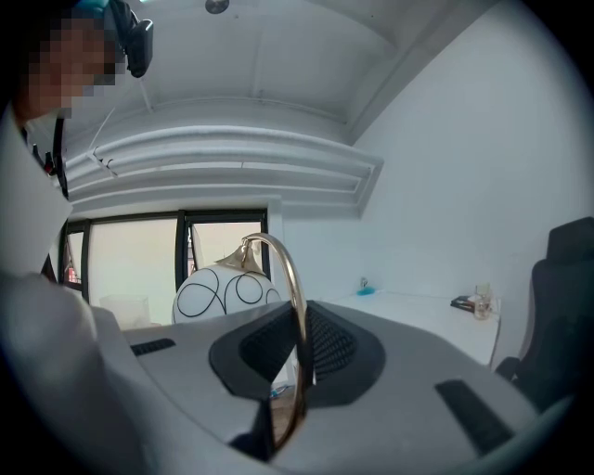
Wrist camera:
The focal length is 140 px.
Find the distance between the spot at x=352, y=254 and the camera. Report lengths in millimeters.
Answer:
1437 mm from the camera.
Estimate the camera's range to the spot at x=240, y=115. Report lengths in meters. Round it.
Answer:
1.24 m from the camera.
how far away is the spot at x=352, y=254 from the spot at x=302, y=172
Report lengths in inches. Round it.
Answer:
My estimate is 39 in.
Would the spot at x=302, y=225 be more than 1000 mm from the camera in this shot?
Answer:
yes
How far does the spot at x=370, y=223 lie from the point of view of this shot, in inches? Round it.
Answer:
Somewhere near 54 in.
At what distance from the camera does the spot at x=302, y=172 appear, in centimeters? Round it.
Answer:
It's roughly 129 cm from the lens.
